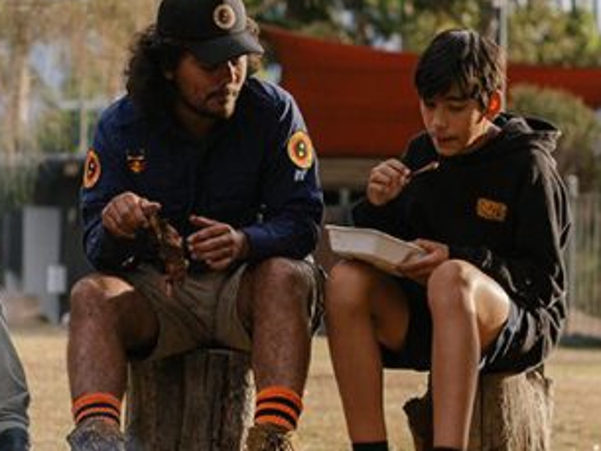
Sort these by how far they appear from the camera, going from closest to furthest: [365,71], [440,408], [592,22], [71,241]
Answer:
[440,408] < [365,71] < [71,241] < [592,22]

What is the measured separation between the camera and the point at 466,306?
16.3 feet

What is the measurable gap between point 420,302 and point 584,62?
2774cm

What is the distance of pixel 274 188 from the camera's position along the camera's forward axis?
17.4 feet

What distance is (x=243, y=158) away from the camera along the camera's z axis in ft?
17.5

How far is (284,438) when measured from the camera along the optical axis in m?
5.00

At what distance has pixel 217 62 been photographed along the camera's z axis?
5.11 metres

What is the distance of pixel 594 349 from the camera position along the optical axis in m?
18.5

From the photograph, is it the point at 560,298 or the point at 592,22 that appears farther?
the point at 592,22

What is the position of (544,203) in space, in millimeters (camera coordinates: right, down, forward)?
(549, -49, 5226)

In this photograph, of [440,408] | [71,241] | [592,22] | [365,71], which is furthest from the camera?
[592,22]

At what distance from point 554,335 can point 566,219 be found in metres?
0.28

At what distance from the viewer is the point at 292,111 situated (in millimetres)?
5406

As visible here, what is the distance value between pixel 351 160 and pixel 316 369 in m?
9.49

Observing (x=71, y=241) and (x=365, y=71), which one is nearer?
(x=365, y=71)

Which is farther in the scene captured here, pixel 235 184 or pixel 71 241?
pixel 71 241

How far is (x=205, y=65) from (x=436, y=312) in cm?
75

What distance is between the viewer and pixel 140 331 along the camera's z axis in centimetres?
522

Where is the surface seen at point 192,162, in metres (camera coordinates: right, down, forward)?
(-0.25, -0.14, 5.33)

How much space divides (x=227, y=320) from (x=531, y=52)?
2746cm

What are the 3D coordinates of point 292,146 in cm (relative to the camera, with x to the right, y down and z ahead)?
(-2, -18, 532)

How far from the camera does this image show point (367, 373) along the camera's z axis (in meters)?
5.10

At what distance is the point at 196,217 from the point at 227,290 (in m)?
0.18
